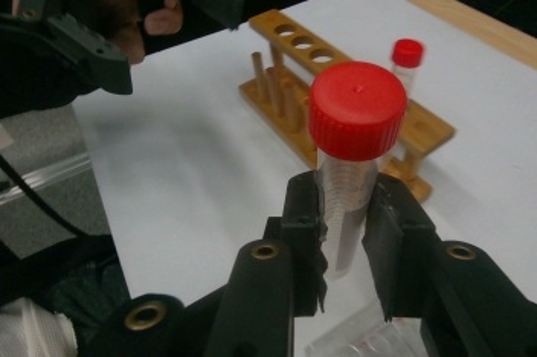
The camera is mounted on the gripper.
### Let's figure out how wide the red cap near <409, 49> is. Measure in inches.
Roughly 0.7in.

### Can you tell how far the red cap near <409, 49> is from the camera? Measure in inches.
Roughly 8.5in from the viewpoint.

